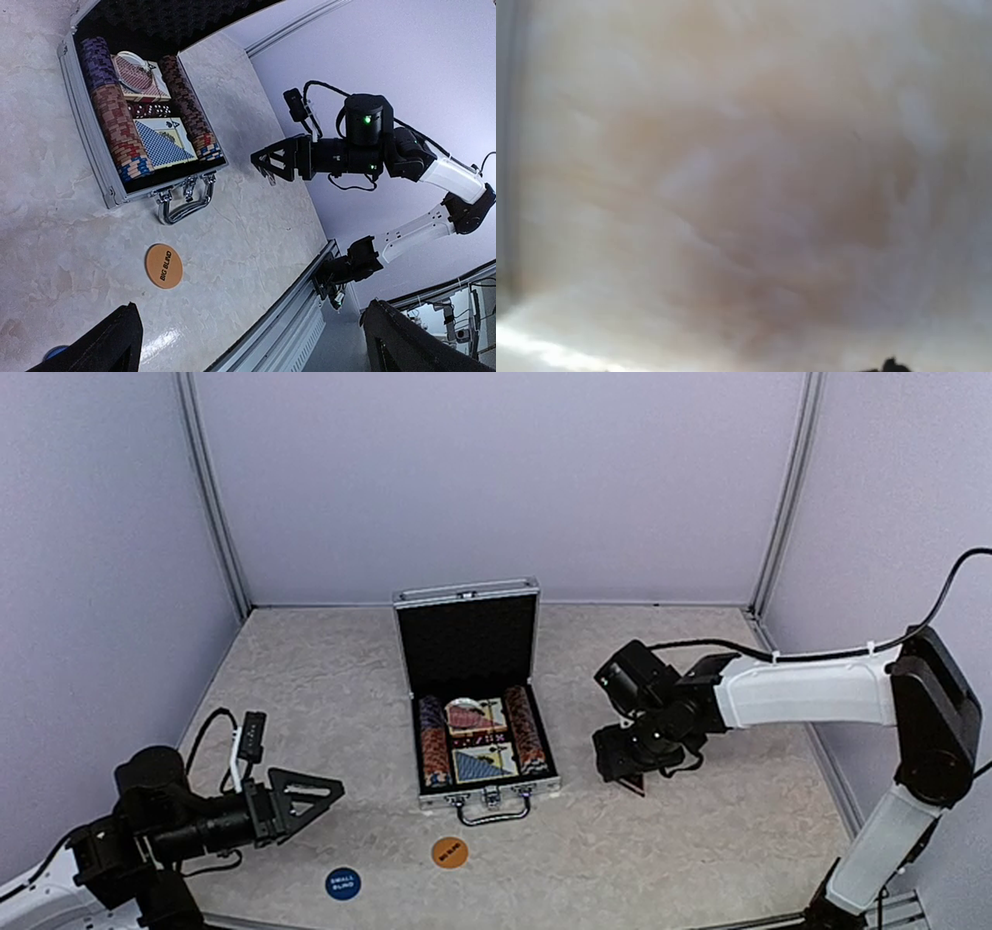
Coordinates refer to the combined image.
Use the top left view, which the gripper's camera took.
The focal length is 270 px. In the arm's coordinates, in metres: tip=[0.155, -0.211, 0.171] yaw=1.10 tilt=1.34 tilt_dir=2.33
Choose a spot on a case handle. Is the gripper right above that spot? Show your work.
Case handle: pixel (185, 203)
Going straight down, the gripper lands at: (80, 332)
Gap right in the image ~ 0.090 m
Gap up in the image ~ 0.184 m
Image right, in the arm's axes = (cos(yaw), sin(yaw)) = (cos(1.10), sin(1.10)) = (0.454, 0.891)
Image up, in the arm's axes = (-sin(yaw), cos(yaw)) = (-0.891, 0.454)
Move = gap right * image right + gap up * image up = 0.090 * (0.454, 0.891) + 0.184 * (-0.891, 0.454) = (-0.123, 0.164) m
Target = tip + move = (0.155, -0.211) + (-0.123, 0.164) = (0.032, -0.047) m
Distance to move = sqrt((-0.123)**2 + 0.164**2) = 0.205 m
Lined up (within 0.02 m)? 0.205 >= 0.02, so no
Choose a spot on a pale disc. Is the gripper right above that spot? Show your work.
Pale disc: pixel (129, 59)
Going straight down, the gripper lands at: (80, 332)
Gap right in the image ~ -0.072 m (measured in the arm's xy plane; from this camera angle, the point appears right of the landing spot)
Gap up in the image ~ 0.296 m
Image right, in the arm's axes = (cos(yaw), sin(yaw)) = (cos(1.10), sin(1.10)) = (0.454, 0.891)
Image up, in the arm's axes = (-sin(yaw), cos(yaw)) = (-0.891, 0.454)
Move = gap right * image right + gap up * image up = -0.072 * (0.454, 0.891) + 0.296 * (-0.891, 0.454) = (-0.296, 0.070) m
Target = tip + move = (0.155, -0.211) + (-0.296, 0.070) = (-0.141, -0.141) m
Distance to move = sqrt((-0.296)**2 + 0.070**2) = 0.304 m
Lined up (within 0.02 m)? 0.304 >= 0.02, so no
